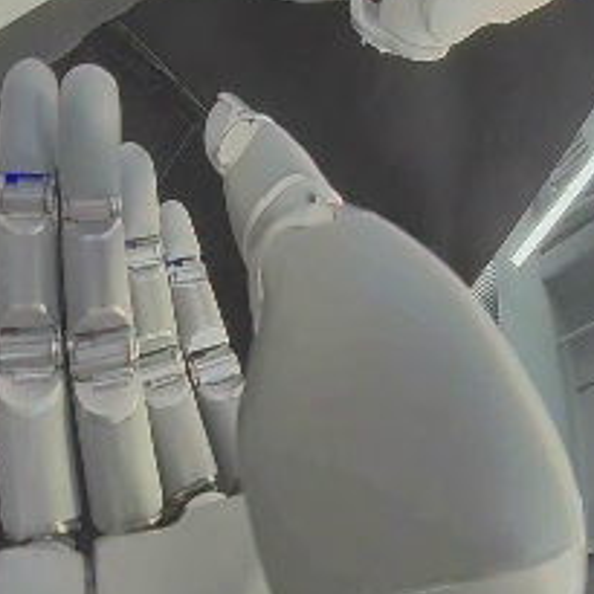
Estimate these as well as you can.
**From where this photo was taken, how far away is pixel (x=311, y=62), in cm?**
roughly 97.1 cm

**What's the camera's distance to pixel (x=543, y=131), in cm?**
roughly 111.9 cm

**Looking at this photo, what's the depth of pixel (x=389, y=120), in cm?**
roughly 107.5 cm

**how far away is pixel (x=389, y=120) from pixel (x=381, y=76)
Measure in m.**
roughly 0.109 m

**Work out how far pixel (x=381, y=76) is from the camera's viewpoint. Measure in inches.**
roughly 39.8 in

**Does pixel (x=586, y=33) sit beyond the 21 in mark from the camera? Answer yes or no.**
yes

